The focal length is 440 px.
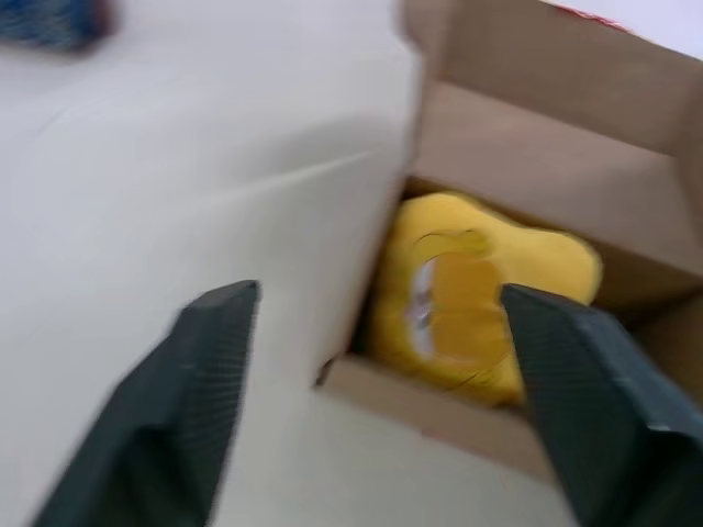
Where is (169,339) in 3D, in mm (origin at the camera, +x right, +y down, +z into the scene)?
(-29, 12, 70)

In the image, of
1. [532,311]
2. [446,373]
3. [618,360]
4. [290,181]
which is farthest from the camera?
[290,181]

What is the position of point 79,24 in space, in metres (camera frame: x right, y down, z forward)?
(-0.170, -0.151, 0.270)

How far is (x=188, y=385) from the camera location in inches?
2.45

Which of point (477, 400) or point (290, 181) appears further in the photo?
point (290, 181)

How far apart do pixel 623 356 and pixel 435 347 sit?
0.096 meters

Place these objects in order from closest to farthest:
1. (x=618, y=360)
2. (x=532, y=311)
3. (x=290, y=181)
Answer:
(x=618, y=360), (x=532, y=311), (x=290, y=181)

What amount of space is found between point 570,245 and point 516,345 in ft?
0.309

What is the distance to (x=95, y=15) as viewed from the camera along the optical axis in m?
0.269

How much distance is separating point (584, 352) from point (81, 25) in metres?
0.332

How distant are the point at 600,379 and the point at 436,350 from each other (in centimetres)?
9.6

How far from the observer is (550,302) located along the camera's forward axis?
0.264 feet

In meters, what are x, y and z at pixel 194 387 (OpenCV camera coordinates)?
(-0.023, 0.018, 0.063)

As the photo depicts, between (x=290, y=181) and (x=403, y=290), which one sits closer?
(x=403, y=290)

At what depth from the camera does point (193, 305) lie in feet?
0.274

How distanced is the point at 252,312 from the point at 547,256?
0.391ft

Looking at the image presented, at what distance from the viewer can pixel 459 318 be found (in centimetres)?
15.7

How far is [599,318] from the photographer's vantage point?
0.072 metres

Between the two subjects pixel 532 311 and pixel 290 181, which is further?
pixel 290 181

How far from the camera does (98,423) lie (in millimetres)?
61

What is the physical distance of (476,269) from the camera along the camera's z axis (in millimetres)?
160

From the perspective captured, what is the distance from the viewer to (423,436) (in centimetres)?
17.9

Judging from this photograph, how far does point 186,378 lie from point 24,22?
12.68 inches
